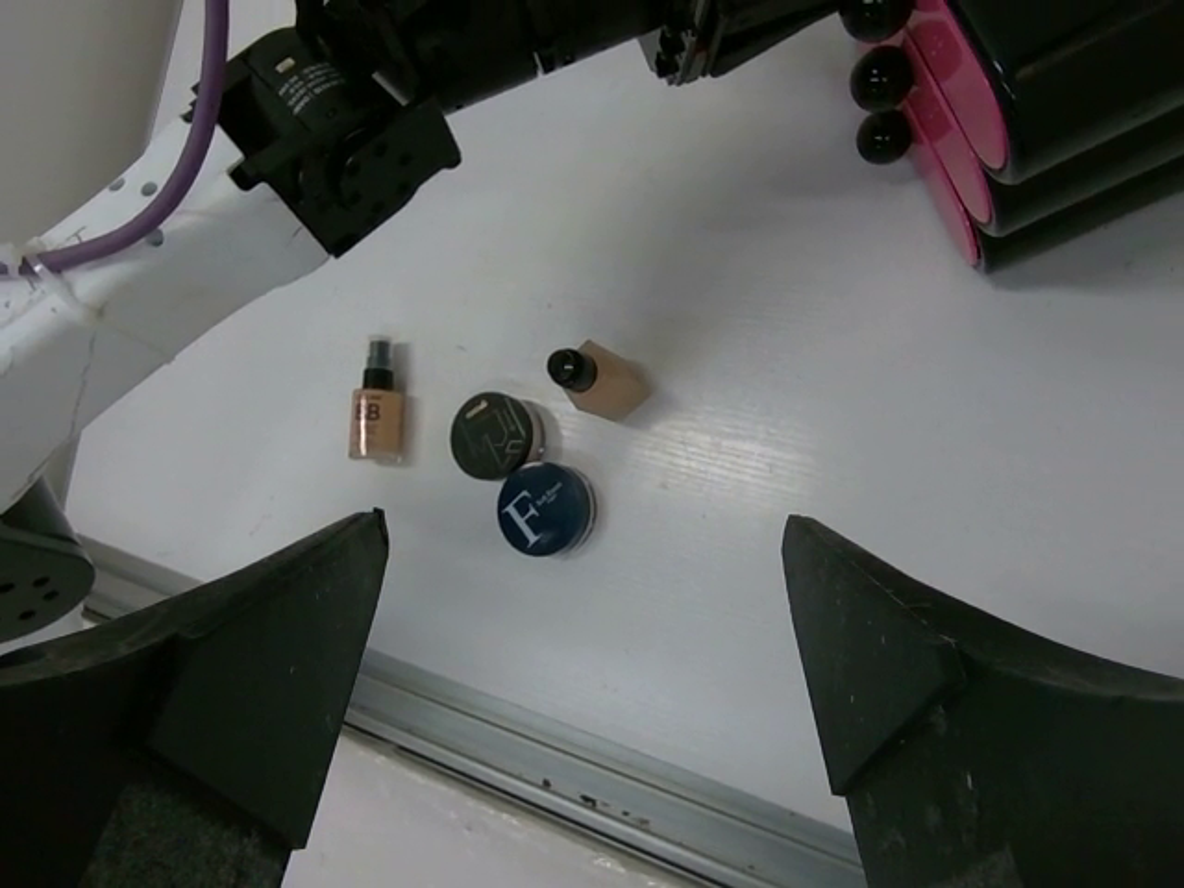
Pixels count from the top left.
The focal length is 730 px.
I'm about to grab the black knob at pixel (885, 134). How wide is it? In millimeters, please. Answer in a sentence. The span of the black knob at pixel (885, 134) from edge to edge is 29 mm.
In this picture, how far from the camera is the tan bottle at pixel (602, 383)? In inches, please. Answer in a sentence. The tan bottle at pixel (602, 383) lies at roughly 17.1 in from the camera.
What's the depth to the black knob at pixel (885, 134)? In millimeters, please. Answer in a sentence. The camera is separated from the black knob at pixel (885, 134) by 405 mm.
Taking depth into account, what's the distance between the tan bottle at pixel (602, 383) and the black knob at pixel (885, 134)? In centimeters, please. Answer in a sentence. From the tan bottle at pixel (602, 383) to the black knob at pixel (885, 134) it is 21.3 cm.
